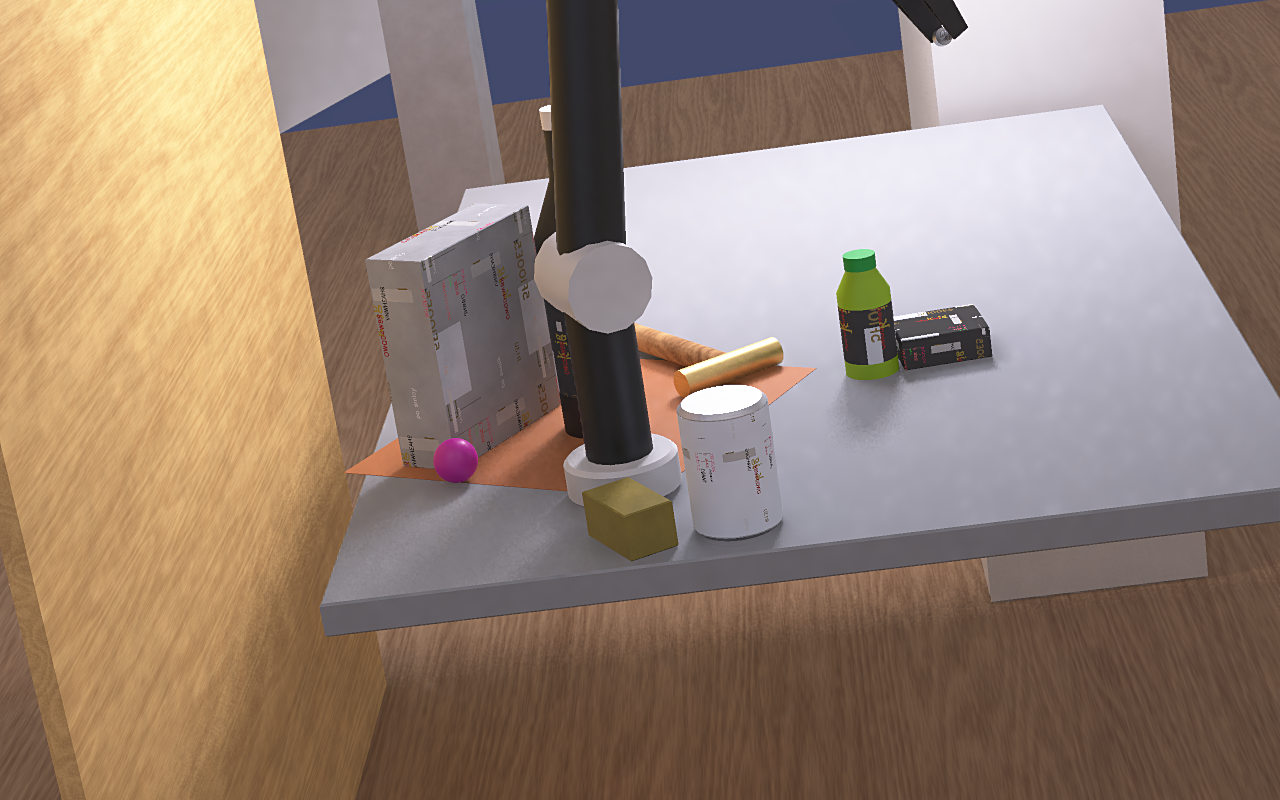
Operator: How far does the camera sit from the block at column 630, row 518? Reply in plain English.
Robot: The camera is separated from the block at column 630, row 518 by 2.09 metres.
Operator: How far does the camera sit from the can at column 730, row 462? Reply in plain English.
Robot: The camera is separated from the can at column 730, row 462 by 2.09 metres.
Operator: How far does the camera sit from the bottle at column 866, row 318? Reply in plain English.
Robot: The camera is separated from the bottle at column 866, row 318 by 2.41 metres.
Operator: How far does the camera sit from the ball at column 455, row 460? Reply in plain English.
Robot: The camera is separated from the ball at column 455, row 460 by 2.31 metres.
